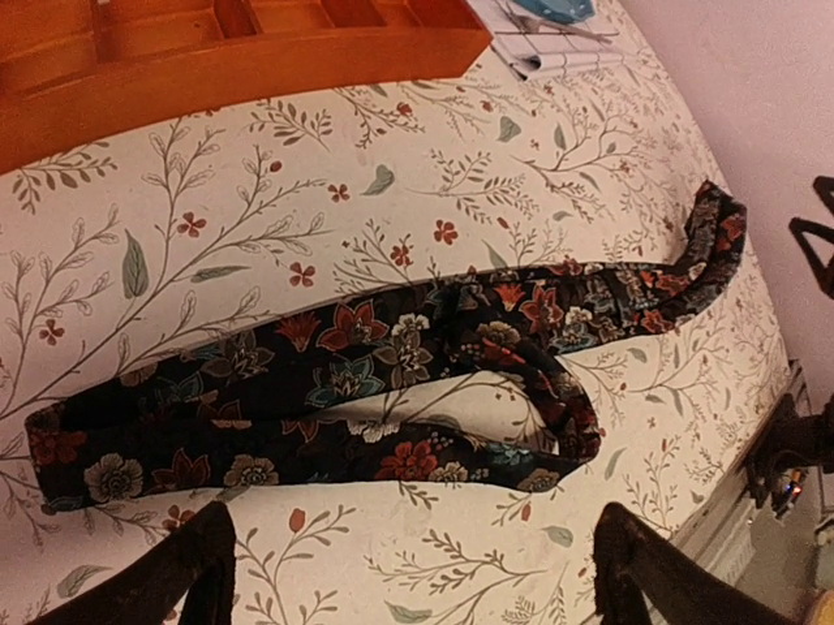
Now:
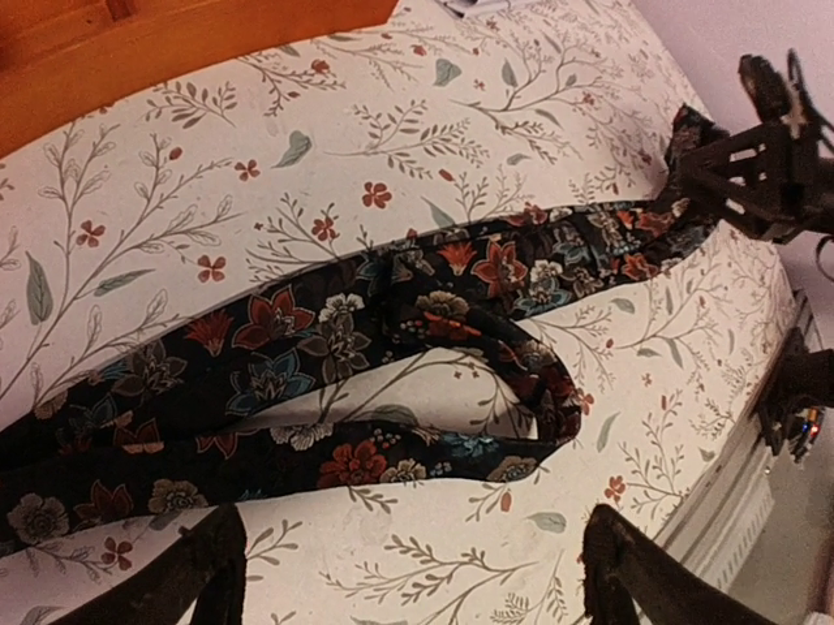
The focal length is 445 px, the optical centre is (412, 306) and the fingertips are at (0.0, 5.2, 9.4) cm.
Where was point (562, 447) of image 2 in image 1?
[579, 468]
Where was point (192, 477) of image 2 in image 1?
[271, 455]
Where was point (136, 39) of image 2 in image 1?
[252, 56]
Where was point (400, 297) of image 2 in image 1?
[464, 323]
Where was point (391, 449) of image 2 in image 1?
[443, 451]
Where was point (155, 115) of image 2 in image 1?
[258, 127]
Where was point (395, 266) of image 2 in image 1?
[462, 295]
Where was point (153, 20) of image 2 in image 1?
[271, 42]
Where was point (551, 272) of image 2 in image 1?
[582, 318]
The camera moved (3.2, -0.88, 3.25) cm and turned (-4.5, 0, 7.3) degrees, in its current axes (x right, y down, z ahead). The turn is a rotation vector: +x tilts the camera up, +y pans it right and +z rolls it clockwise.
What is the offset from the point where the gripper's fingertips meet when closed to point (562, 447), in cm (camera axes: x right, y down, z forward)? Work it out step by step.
Match in image 1: (579, 468)
Lens distortion: too large to triangulate
Estimated depth ≈ 23.6 cm
Right of the camera ≈ 8.5 cm
Down from the camera ≈ 8.1 cm
From the fingertips = (right, down, depth) − fingertips = (8.5, 8.1, 23.6) − (0.0, 5.2, 9.4) = (8.5, 2.9, 14.2) cm
Between the fingers? no
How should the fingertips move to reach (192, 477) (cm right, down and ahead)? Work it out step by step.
Match in image 1: (271, 455)
Lens distortion: too large to triangulate
Estimated depth ≈ 14.6 cm
Right of the camera ≈ -8.4 cm
Down from the camera ≈ 6.5 cm
From the fingertips = (right, down, depth) − fingertips = (-8.4, 6.5, 14.6) − (0.0, 5.2, 9.4) = (-8.4, 1.3, 5.2) cm
Between the fingers? no
